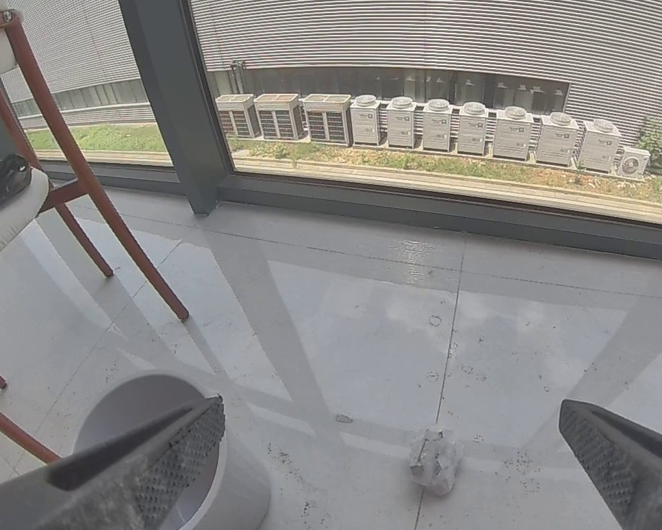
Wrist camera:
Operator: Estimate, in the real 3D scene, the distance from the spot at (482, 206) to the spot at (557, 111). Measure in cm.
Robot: 28.9 centimetres
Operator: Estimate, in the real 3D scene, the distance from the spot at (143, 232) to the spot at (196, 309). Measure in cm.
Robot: 42.6 centimetres
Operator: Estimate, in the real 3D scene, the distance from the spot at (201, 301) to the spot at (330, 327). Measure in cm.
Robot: 32.9 centimetres
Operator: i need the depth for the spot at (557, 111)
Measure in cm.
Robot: 63.1 centimetres
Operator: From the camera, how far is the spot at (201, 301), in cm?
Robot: 84.8 centimetres
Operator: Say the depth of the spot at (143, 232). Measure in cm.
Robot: 108.6 centimetres
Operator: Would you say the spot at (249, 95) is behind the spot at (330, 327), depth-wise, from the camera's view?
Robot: Yes
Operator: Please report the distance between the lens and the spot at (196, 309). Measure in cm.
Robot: 83.4 centimetres
